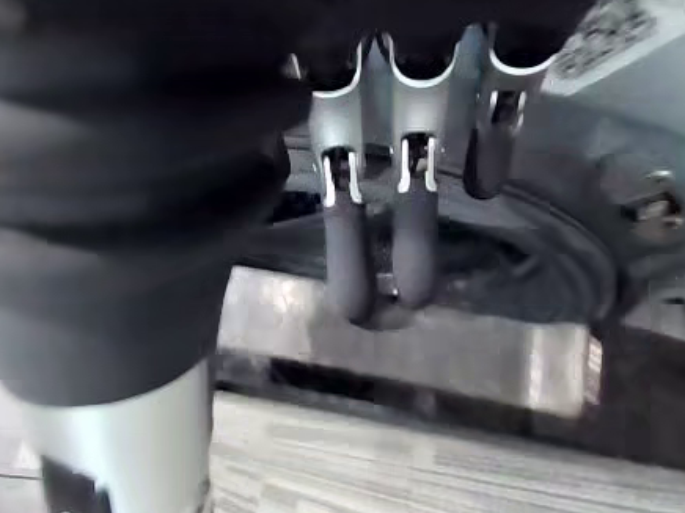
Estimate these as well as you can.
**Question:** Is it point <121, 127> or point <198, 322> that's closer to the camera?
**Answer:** point <121, 127>

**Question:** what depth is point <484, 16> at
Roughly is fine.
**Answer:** approximately 8 cm

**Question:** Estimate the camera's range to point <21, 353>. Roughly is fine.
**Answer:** approximately 7 cm

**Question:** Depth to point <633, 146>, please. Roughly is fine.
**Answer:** approximately 20 cm

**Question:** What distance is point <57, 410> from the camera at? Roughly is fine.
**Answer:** approximately 7 cm

